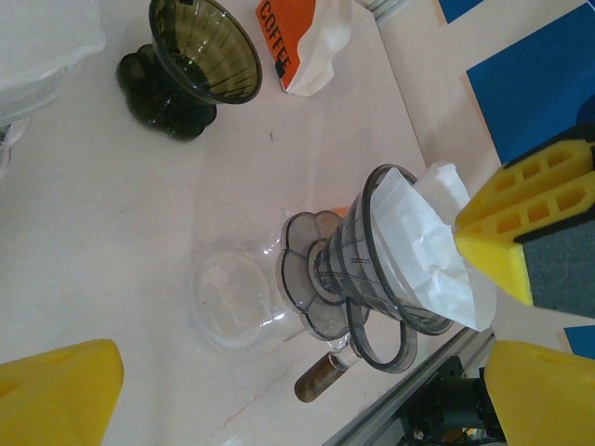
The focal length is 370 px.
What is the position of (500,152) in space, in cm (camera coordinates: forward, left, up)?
(72.7, -40.6, 14.0)

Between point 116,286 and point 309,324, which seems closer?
point 309,324

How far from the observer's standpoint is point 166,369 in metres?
0.277

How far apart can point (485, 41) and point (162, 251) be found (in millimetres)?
759

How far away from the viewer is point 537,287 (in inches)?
5.66

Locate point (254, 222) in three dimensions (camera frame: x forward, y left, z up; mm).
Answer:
(384, 46, 0)

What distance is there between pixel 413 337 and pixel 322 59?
15.39 inches

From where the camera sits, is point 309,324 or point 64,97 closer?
point 309,324

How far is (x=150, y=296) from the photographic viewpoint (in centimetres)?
28.4

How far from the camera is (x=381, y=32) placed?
0.869 meters

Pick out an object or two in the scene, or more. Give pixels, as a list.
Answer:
- clear dripper [349,265]

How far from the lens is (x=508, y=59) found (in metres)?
0.707

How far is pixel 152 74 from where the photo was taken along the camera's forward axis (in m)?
0.318

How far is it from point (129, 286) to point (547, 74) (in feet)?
2.552

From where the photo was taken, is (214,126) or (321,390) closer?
(321,390)

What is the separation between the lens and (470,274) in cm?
18.1

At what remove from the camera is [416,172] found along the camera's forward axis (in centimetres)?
73.0

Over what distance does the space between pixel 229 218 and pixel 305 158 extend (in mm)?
162
